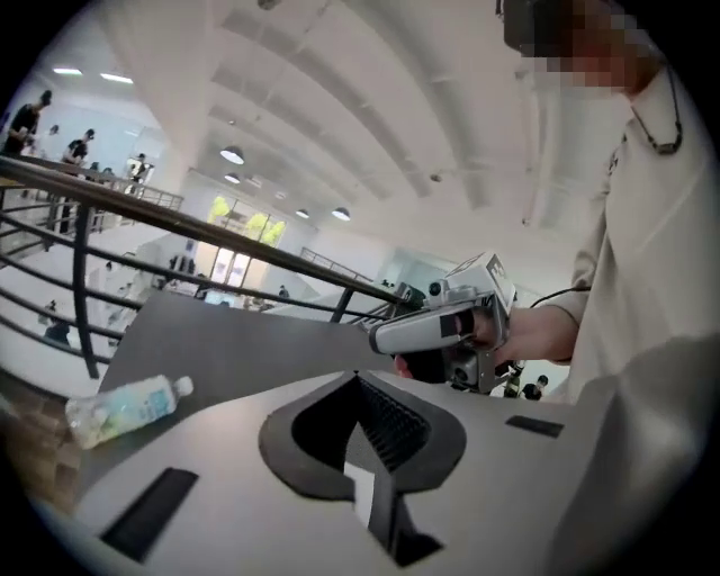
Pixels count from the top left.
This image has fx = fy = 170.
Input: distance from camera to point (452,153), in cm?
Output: 164.5
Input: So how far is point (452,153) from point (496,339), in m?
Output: 2.513
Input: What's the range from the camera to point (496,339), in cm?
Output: 16.0
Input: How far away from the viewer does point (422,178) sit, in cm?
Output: 227.5
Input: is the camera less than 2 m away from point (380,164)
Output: No
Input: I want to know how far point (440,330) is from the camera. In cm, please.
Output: 14.0
